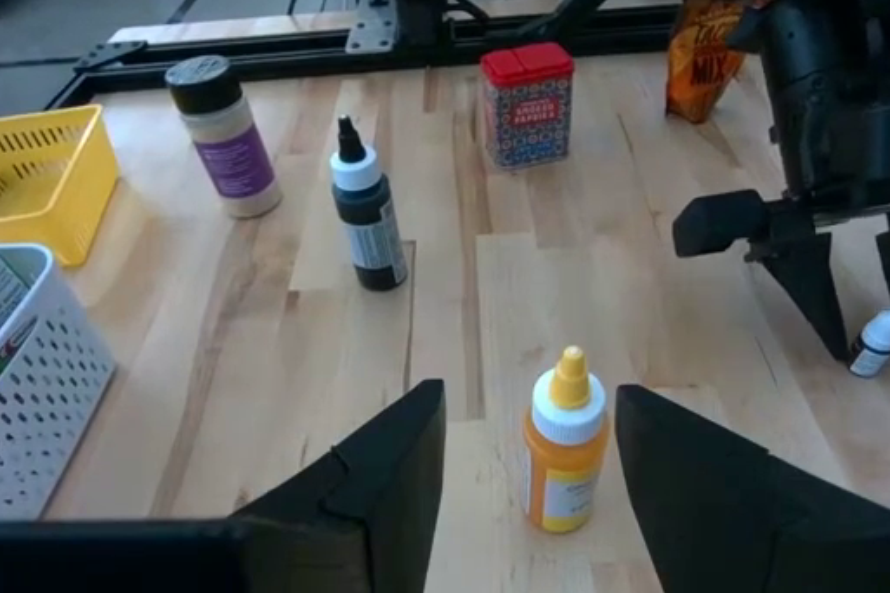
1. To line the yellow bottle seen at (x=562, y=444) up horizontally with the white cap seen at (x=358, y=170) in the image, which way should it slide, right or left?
left
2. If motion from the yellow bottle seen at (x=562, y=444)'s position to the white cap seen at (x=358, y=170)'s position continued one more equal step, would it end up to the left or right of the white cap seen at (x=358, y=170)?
left
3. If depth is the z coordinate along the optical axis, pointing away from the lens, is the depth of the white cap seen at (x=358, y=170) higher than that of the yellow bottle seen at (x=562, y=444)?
yes
